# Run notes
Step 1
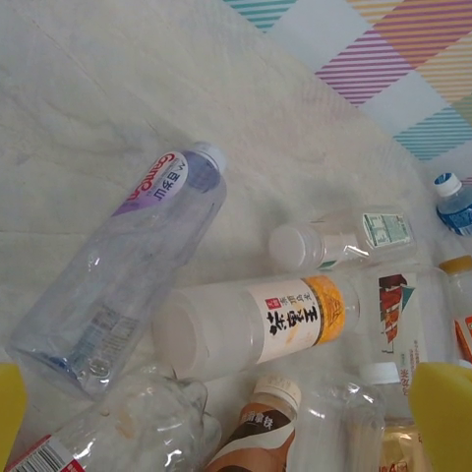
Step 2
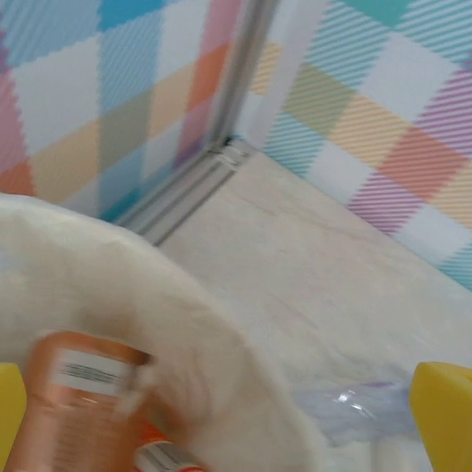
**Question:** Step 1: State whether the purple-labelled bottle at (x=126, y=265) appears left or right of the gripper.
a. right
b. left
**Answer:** b.

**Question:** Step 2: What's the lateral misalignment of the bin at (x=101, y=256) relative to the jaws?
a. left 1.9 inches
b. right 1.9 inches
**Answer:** a.

